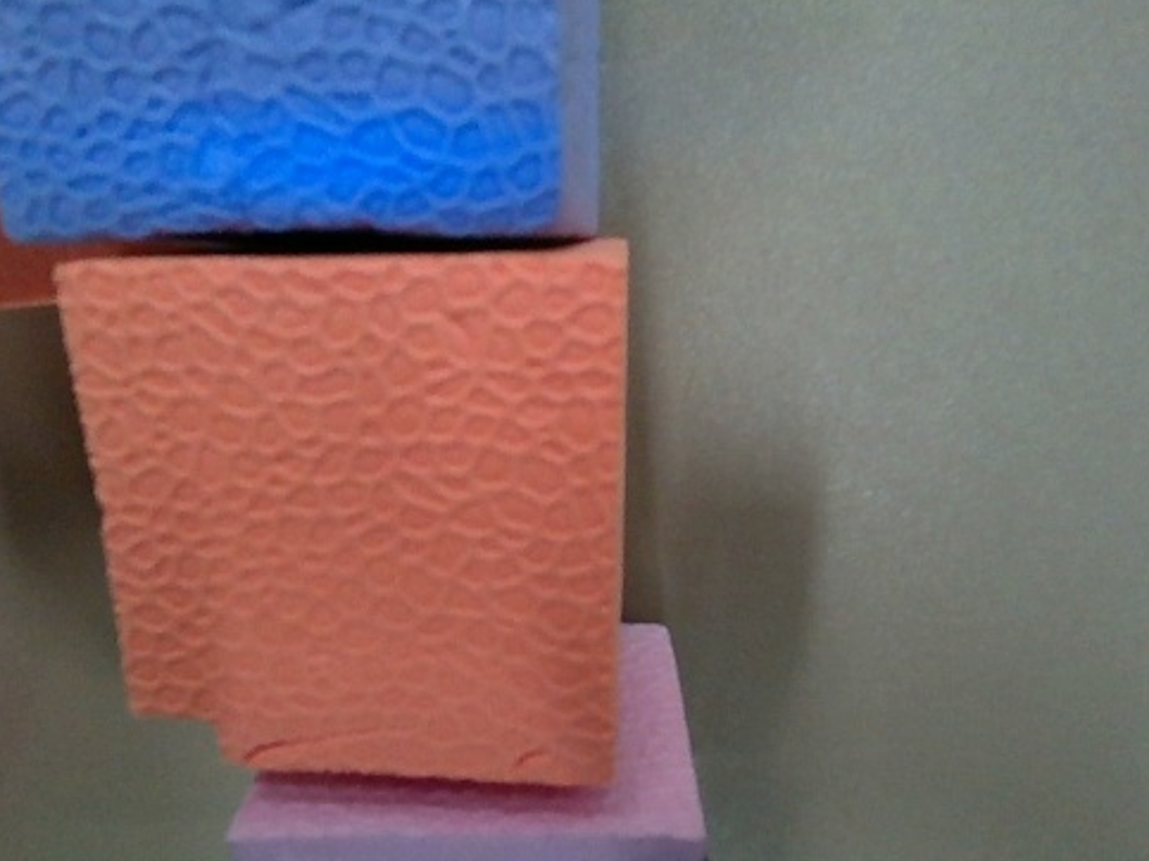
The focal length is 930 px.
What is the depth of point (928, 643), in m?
0.16
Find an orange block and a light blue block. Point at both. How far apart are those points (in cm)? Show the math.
Orange block: at (355, 455), depth ≈ 9.8 cm
Light blue block: at (153, 98), depth ≈ 8.7 cm
Gap across the image ≈ 3.7 cm
Depth gap = 9.8 - 8.7 = 1.1 cm
Total distance = √(gap across the image² + depth gap²) = √(3.7² + 1.1²) = 3.9 cm
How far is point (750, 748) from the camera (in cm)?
17.0
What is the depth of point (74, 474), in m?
0.17
